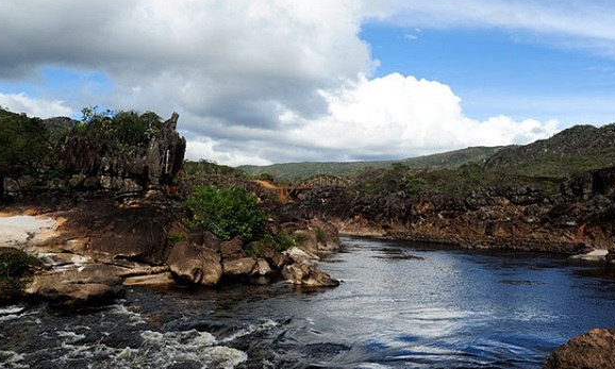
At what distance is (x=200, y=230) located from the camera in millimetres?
37407

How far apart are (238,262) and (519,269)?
97.9ft

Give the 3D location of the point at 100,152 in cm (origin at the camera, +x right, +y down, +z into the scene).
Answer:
(-2015, -310, 4756)

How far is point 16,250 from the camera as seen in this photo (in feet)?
95.3

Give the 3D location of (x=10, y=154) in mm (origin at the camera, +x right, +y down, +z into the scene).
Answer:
(-27926, -2795, 45907)

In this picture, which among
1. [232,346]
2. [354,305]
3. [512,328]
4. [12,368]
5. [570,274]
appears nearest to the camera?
[12,368]

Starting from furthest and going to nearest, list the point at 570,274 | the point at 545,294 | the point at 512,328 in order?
the point at 570,274, the point at 545,294, the point at 512,328

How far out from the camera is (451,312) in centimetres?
2894

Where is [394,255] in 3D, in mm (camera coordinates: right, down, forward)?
(10738, 8832, 60319)

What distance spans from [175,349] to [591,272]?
41521 millimetres

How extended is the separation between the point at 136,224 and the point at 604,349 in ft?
102

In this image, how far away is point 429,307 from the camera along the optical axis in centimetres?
3005

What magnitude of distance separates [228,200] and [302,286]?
407 inches

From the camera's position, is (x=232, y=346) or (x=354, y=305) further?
(x=354, y=305)

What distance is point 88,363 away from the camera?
17918mm

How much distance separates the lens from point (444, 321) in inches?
1033

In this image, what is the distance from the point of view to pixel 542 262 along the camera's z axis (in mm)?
55655

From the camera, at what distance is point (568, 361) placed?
13.2 meters

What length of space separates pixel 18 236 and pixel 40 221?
4.06 metres

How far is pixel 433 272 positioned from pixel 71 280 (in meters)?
31.5

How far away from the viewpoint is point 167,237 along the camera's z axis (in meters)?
36.8

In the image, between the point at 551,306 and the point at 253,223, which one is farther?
the point at 253,223
